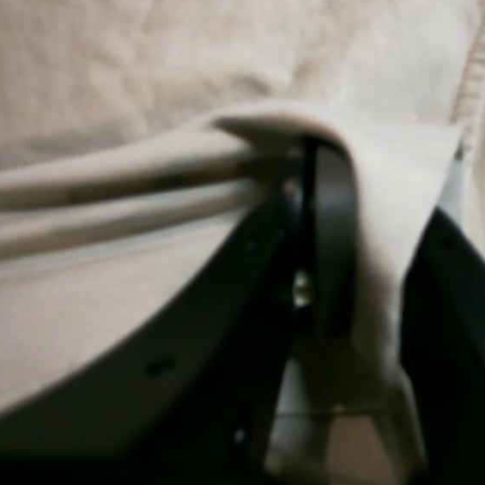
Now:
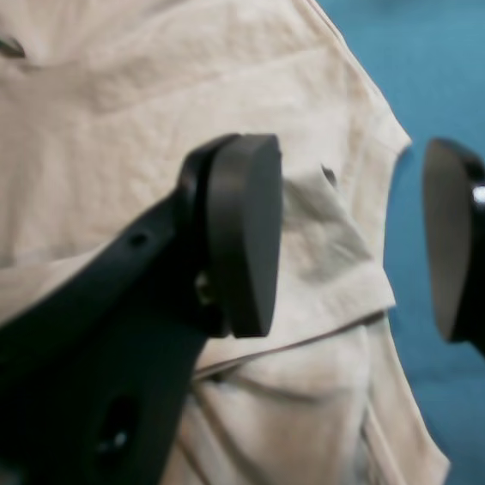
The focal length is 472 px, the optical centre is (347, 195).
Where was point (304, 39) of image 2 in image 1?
out of view
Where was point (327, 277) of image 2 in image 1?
hidden
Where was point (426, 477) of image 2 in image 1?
out of view
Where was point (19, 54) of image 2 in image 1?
out of view
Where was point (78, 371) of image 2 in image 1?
on the gripper
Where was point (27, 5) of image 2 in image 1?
out of view
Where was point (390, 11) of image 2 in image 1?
out of view
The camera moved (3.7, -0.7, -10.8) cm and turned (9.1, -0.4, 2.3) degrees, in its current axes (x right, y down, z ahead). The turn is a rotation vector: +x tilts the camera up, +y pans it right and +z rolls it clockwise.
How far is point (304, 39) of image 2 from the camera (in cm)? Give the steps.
In image 1: out of view, so can't triangulate
Depth ≈ 28.2 cm
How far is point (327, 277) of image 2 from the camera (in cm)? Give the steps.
In image 1: hidden, so can't triangulate
Depth ≈ 22.4 cm
